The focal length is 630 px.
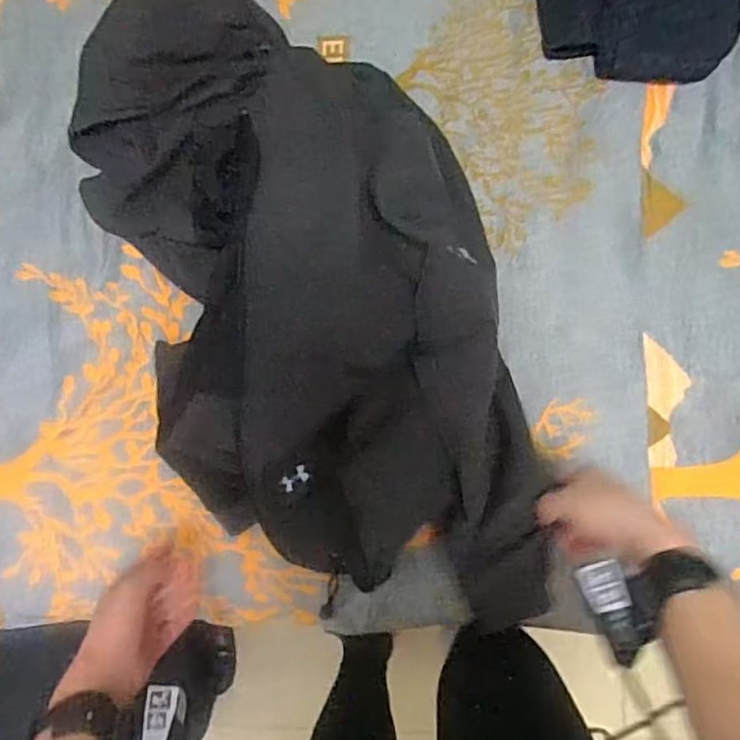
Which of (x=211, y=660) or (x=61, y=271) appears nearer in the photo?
(x=61, y=271)

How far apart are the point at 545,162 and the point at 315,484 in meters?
0.460

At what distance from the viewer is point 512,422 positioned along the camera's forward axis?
2.130 ft

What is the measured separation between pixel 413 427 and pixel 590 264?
289 mm

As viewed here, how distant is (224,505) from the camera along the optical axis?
0.713 meters

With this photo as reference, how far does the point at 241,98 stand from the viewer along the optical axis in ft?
2.256

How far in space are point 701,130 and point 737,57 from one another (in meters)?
0.091

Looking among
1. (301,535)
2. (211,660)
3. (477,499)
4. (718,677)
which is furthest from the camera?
(211,660)

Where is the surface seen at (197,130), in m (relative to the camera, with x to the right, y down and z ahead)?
(-0.191, -0.264, 0.695)

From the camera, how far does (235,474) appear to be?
27.63 inches

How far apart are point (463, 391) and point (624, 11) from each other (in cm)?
49.4

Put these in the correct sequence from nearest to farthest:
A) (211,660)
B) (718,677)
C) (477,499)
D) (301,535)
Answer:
(718,677), (477,499), (301,535), (211,660)

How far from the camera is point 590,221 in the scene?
748 mm

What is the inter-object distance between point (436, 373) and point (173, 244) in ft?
1.044

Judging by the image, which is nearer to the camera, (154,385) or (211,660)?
(154,385)

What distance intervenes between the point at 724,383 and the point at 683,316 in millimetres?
91

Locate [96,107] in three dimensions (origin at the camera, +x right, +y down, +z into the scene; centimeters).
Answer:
(-31.3, -30.1, 71.6)

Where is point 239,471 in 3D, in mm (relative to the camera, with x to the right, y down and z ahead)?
(-147, 114, 702)

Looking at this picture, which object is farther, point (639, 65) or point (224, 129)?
point (639, 65)

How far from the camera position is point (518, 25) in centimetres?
76.1

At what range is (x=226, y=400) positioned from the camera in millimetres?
679

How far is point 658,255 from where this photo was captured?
0.754 metres

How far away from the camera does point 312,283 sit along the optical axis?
0.667m
